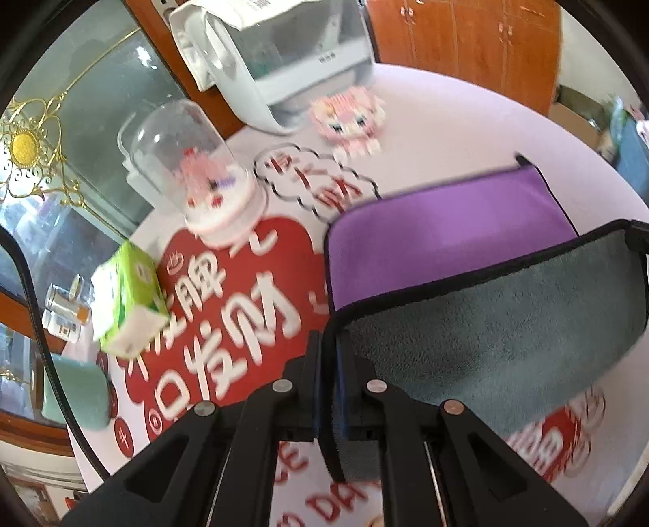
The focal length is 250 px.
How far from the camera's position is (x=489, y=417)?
12.7 cm

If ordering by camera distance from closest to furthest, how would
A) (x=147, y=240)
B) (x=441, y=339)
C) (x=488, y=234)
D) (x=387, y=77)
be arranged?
(x=441, y=339) < (x=488, y=234) < (x=147, y=240) < (x=387, y=77)

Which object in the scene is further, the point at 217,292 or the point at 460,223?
the point at 217,292

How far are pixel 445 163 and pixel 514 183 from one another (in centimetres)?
8.9

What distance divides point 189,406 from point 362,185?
1.017ft

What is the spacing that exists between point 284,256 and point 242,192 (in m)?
0.089

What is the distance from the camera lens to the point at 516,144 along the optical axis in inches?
9.27

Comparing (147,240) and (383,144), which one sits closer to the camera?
(383,144)

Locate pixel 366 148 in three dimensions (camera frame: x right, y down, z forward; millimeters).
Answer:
(55, -158, 281)

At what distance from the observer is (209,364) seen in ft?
0.741

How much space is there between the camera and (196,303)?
10.39 inches

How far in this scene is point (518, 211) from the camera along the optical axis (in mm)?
195

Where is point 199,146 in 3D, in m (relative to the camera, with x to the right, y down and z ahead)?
(-0.126, -0.132, 0.209)

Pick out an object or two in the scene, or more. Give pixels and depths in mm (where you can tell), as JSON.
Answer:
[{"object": "towel", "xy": [446, 239], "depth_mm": 207}, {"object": "green tissue box", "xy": [130, 300], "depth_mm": 216}, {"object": "white appliance", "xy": [276, 61]}, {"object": "pink toy", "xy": [349, 118], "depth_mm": 245}, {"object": "red printed mat", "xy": [243, 292], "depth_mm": 251}]

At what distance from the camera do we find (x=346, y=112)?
239mm

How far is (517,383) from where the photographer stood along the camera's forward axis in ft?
0.426

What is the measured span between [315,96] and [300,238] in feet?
0.873

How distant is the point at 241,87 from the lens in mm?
268
